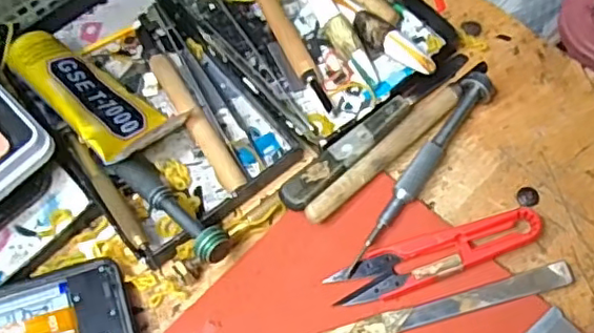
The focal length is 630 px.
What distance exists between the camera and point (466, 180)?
0.320 meters

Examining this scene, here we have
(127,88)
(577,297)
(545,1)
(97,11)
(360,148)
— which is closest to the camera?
(577,297)

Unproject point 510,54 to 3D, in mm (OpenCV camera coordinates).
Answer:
(120, -63, 347)

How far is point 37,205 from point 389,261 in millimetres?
189

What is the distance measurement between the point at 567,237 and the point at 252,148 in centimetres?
16.8

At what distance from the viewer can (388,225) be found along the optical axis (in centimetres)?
30.6

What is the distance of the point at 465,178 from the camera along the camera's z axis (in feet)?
1.052

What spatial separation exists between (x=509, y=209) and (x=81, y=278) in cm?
21.4

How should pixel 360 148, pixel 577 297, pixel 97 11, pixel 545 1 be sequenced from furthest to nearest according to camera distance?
pixel 545 1
pixel 97 11
pixel 360 148
pixel 577 297

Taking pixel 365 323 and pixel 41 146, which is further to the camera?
pixel 41 146

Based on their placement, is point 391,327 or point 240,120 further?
point 240,120

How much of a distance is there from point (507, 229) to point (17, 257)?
248mm

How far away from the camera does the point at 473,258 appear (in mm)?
288

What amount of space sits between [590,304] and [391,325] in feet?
0.309

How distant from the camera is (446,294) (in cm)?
29.0

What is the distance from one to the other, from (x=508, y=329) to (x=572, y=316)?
32 millimetres

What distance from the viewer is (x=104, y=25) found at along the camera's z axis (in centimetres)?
39.9

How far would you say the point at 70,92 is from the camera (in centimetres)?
34.7

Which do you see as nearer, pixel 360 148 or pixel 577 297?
pixel 577 297

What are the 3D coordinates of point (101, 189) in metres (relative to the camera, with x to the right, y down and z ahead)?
(-0.099, 0.012, 0.334)

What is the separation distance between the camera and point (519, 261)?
296mm

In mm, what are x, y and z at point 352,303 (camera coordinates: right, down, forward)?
(27, 65, 295)

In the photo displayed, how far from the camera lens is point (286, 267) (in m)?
0.307
